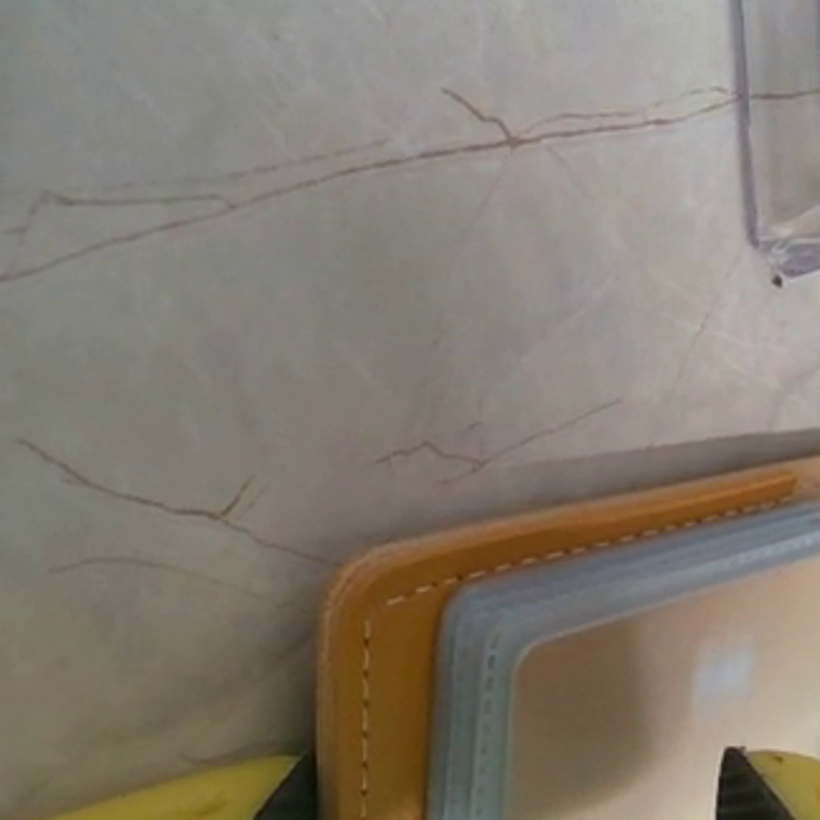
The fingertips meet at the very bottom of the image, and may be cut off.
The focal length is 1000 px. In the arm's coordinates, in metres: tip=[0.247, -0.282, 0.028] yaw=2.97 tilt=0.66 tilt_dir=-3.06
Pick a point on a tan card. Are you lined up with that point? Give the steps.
Tan card: at (681, 674)
Going straight down, the gripper lands at: (521, 801)
Gap right in the picture ≈ 0.018 m
Gap up in the picture ≈ 0.008 m
Picture right, in the arm's axes = (cos(yaw), sin(yaw)) = (cos(2.97), sin(2.97)) = (-0.985, 0.171)
Picture up, in the arm's axes = (-sin(yaw), cos(yaw)) = (-0.171, -0.985)
Move = gap right * picture right + gap up * picture up = 0.018 * (-0.985, 0.171) + 0.008 * (-0.171, -0.985) = (-0.019, -0.005) m
Goal = tip + move = (0.247, -0.282) + (-0.019, -0.005) = (0.228, -0.287) m
Distance to move = sqrt((-0.019)^2 + (-0.005)^2) = 0.01965 m
Lined up (within 0.02 m)? 0.01965 < 0.02, so yes
